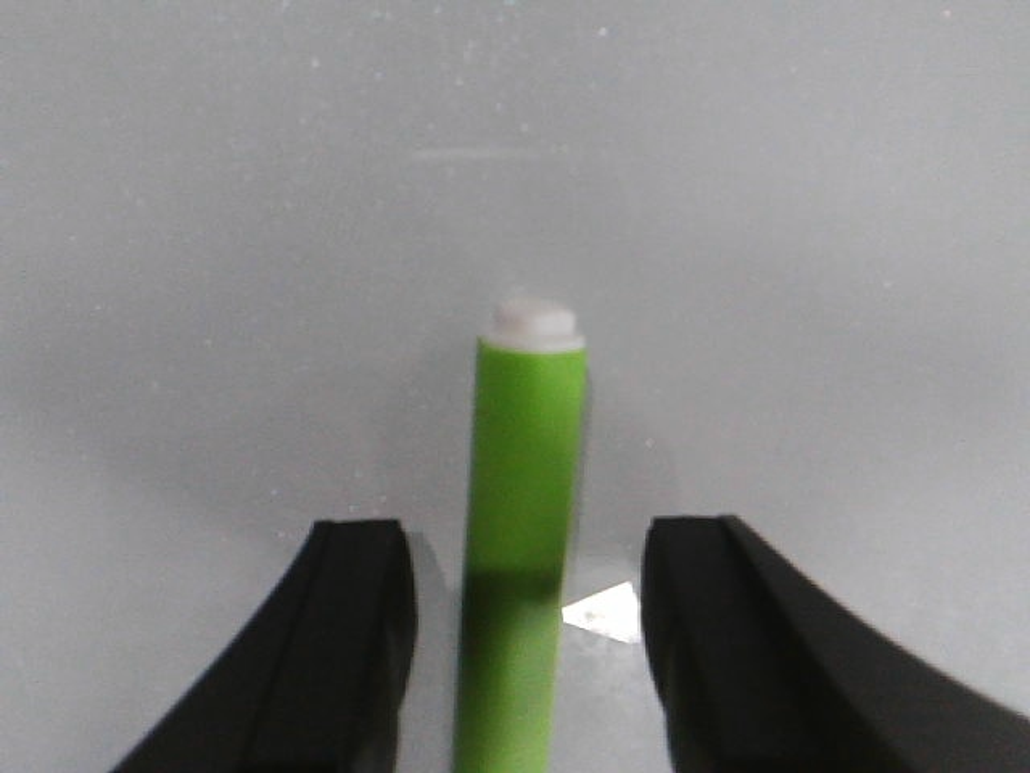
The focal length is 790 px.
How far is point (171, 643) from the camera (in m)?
0.128
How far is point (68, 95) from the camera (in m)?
0.112
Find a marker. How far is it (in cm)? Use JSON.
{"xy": [519, 549], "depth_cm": 11.7}
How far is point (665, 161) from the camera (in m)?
0.111
